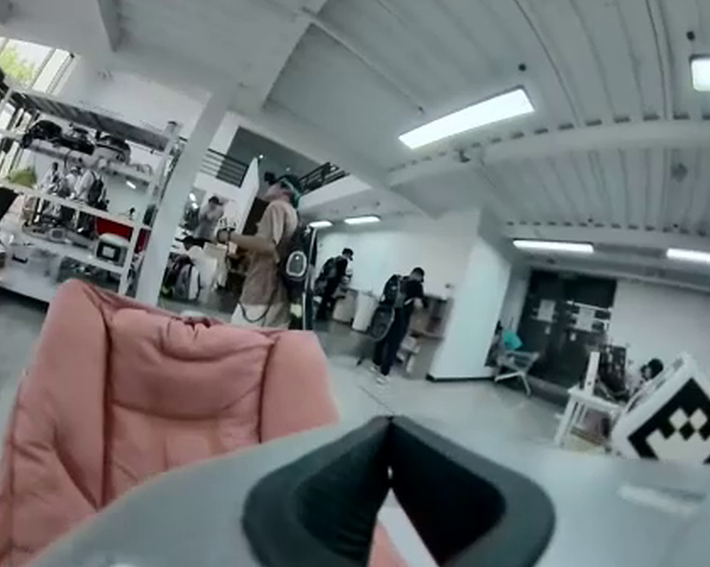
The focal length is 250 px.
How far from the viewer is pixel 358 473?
3.17 inches

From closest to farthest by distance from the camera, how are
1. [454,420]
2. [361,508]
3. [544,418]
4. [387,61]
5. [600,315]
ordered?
1. [361,508]
2. [387,61]
3. [454,420]
4. [544,418]
5. [600,315]

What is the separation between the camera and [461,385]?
3626 millimetres

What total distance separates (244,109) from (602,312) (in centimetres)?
643.8

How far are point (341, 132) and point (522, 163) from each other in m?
2.161

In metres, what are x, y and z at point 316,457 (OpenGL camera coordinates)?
(-0.013, -0.056, -0.072)

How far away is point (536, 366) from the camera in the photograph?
4162 millimetres

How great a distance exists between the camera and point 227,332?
1.884ft

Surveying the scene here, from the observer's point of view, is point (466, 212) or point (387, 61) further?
point (466, 212)

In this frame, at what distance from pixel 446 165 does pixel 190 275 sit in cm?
319.8

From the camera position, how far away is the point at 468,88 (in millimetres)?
1698

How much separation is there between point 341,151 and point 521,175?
2.257m

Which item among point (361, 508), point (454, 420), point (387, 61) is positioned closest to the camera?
point (361, 508)

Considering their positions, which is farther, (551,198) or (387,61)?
(551,198)

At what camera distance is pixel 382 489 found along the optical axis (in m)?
0.092

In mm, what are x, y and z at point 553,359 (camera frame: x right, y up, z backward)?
(3787, -1459, -3971)

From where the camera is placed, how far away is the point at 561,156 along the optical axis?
75.93 inches

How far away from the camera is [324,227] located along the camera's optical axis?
5.787 meters

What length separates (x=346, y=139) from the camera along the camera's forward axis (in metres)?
3.083

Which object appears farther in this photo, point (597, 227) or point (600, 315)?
point (600, 315)

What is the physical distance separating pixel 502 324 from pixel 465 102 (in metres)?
4.017

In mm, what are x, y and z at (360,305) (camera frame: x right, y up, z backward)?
(89, -390, -4508)

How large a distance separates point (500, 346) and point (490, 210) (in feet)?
8.288
